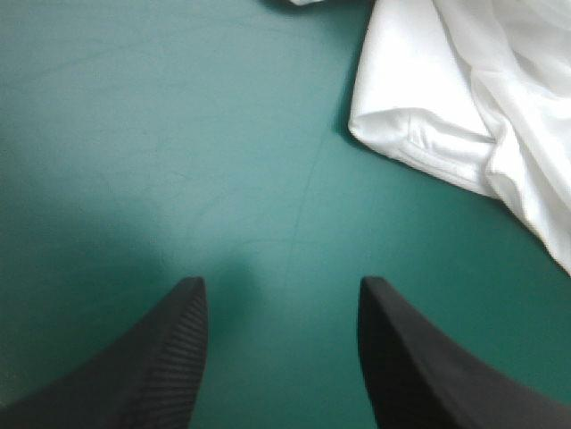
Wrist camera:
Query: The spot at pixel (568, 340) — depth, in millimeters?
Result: Roughly 238mm.
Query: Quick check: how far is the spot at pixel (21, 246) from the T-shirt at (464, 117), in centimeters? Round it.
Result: I get 20cm.
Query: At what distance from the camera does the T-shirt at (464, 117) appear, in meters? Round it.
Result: 0.22m, roughly.
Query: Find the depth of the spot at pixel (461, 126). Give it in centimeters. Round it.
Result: Depth: 22cm.
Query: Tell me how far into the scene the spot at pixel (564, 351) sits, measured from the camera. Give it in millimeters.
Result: Roughly 236mm from the viewpoint.
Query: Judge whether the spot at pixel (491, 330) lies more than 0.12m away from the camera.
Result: yes
